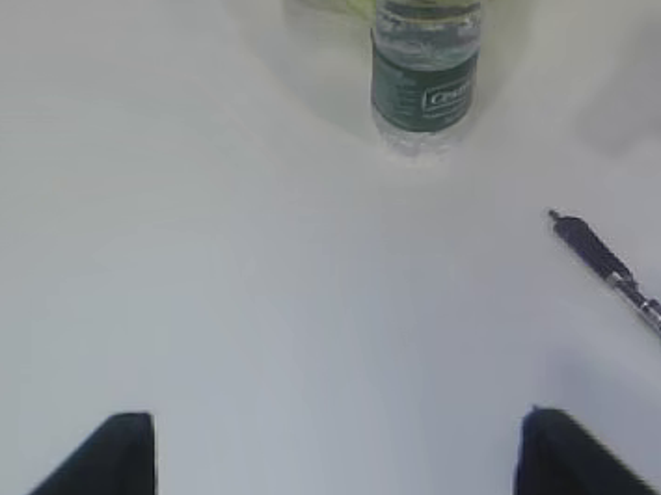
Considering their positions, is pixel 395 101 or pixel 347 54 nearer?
pixel 395 101

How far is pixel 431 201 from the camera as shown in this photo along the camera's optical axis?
54.2 centimetres

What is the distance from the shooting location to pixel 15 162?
56.8cm

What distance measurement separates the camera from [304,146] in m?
0.57

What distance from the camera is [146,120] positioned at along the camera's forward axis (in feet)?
1.91

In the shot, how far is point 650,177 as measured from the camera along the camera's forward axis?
545 mm

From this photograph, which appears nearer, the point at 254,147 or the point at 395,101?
the point at 395,101

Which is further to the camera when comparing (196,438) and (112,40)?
(112,40)

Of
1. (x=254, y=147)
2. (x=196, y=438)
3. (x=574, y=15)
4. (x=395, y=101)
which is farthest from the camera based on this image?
(x=574, y=15)

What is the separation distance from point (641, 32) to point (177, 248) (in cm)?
33.2

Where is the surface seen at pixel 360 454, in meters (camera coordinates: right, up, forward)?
(0.015, -0.105, 0.465)

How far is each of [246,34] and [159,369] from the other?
246 mm

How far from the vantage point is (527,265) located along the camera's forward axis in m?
0.52

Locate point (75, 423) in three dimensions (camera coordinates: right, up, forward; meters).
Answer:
(-0.134, -0.092, 0.481)

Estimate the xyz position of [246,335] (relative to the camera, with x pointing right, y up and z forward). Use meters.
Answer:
(-0.046, -0.048, 0.502)

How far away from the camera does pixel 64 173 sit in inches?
22.15

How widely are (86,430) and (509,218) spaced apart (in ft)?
0.86

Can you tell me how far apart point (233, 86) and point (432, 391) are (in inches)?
9.54

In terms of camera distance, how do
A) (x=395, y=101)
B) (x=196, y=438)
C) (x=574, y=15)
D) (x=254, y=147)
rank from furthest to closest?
(x=574, y=15), (x=254, y=147), (x=395, y=101), (x=196, y=438)

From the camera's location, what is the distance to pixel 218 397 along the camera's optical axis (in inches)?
19.07

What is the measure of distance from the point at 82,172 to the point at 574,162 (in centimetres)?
29.9

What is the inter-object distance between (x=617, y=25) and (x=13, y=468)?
0.46 metres

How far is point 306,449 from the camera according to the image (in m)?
0.47
